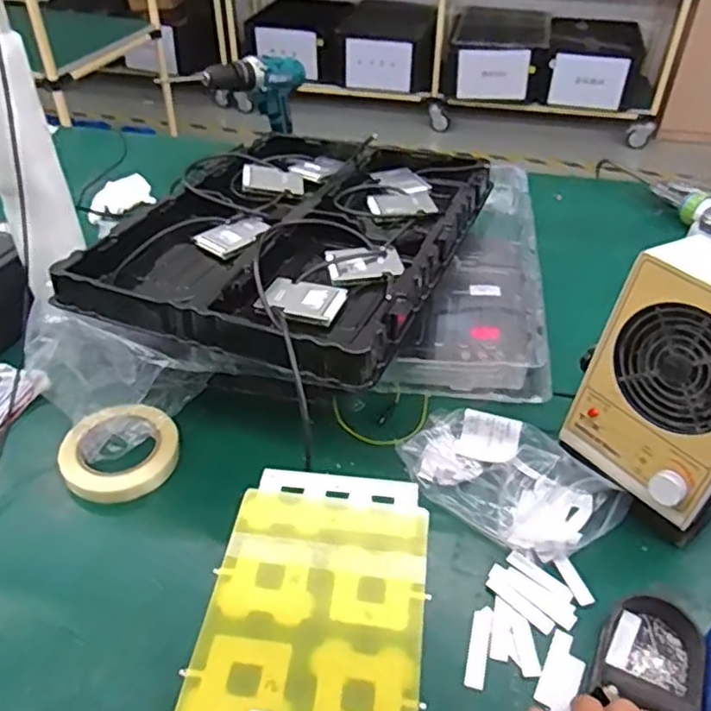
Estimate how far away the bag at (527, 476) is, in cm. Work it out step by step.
Endpoints: (425, 423), (600, 537)
Actual size: about 21.1 cm
Size in the image = sqrt((600 - 425)^2 + (537 - 423)^2) = 209 px
Focal length: about 660 px
Distance from the camera = focal length * actual size / size in the image = 660 * 21.1 / 209 = 66.6 cm
